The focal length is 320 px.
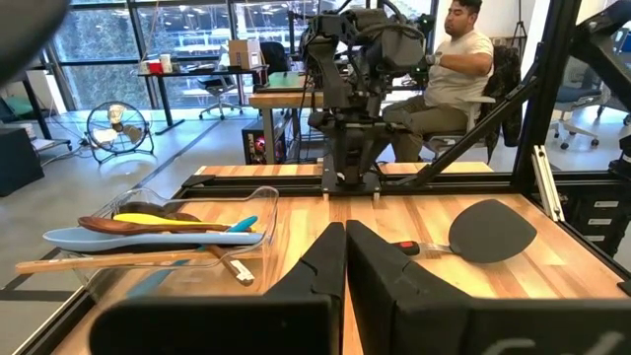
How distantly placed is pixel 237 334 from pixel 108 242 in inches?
16.74

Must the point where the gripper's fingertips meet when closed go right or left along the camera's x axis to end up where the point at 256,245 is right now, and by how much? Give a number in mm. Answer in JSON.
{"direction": "left", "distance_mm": 97}

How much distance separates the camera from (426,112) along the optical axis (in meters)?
1.829

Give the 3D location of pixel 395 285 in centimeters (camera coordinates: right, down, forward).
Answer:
(1.6, 2.1, 6.3)

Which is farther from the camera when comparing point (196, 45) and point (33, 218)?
point (196, 45)

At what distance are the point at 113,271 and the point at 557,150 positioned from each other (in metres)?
3.499

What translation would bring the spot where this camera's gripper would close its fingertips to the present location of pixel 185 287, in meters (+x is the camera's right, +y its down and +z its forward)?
(-0.197, 0.132, 0.340)

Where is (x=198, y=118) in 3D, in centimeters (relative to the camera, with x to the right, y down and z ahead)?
(-172.9, -89.8, 463.0)

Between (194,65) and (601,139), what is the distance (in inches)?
173.58

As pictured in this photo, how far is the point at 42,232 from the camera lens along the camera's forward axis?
83.89 inches

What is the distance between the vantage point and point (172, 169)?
3041 millimetres

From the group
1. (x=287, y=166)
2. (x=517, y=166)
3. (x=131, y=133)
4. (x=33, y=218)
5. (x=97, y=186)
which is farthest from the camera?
(x=131, y=133)

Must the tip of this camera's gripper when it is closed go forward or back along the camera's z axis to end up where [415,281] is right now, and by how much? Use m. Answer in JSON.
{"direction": "back", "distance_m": 0.045}

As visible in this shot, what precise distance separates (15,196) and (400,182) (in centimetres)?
334.0

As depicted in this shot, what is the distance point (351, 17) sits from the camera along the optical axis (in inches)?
20.52

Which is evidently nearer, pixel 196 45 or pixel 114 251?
pixel 114 251

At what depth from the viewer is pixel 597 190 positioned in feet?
2.127

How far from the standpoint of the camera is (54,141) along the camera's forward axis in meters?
3.382

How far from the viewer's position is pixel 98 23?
4234 millimetres

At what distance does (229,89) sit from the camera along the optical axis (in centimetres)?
420.8

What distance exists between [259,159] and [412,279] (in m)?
2.538

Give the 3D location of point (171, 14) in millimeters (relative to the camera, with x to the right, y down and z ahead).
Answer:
(-1929, -2190, 4165)

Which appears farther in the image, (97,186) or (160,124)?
(160,124)

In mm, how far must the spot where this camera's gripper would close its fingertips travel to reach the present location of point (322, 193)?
582

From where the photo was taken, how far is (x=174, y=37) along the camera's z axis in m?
4.248

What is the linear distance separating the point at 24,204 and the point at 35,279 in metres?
1.193

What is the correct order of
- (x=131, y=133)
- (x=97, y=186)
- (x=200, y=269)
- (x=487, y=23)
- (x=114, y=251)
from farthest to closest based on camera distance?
(x=487, y=23) > (x=131, y=133) > (x=97, y=186) > (x=200, y=269) > (x=114, y=251)
